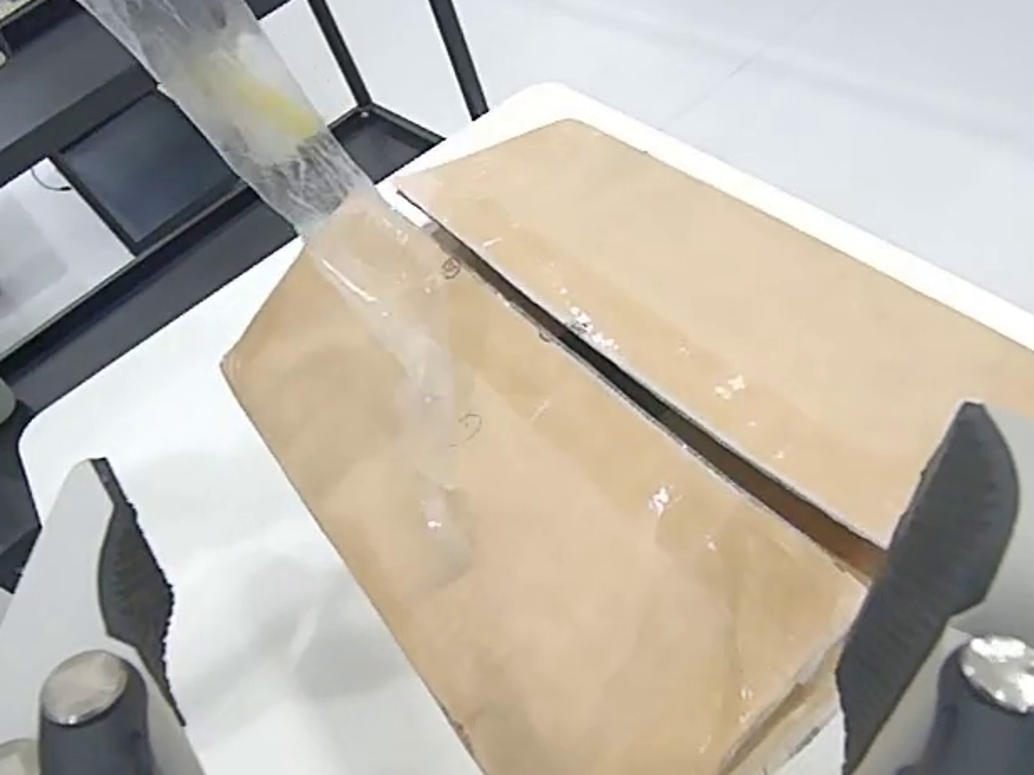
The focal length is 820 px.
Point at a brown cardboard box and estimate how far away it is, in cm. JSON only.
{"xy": [697, 411], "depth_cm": 29.2}
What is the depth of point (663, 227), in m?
0.372
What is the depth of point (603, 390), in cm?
30.7
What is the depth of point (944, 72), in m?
1.521
